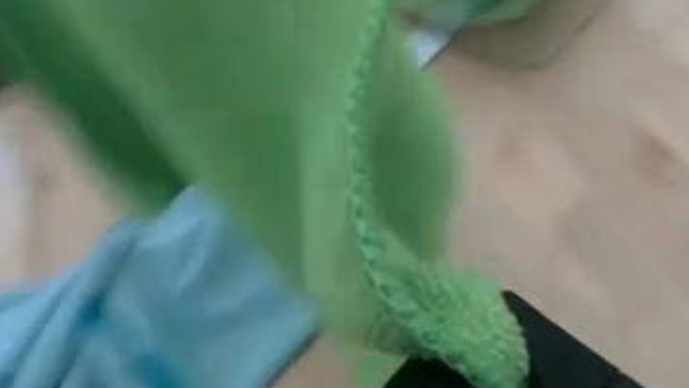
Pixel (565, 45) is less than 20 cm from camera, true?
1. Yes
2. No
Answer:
2. No
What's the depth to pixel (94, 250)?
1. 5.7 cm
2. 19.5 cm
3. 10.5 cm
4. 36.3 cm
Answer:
4. 36.3 cm
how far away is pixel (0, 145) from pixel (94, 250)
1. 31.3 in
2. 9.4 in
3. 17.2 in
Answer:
2. 9.4 in
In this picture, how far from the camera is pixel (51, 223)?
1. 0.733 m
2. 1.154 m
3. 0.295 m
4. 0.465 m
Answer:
4. 0.465 m
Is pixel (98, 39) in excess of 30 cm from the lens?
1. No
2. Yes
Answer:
1. No
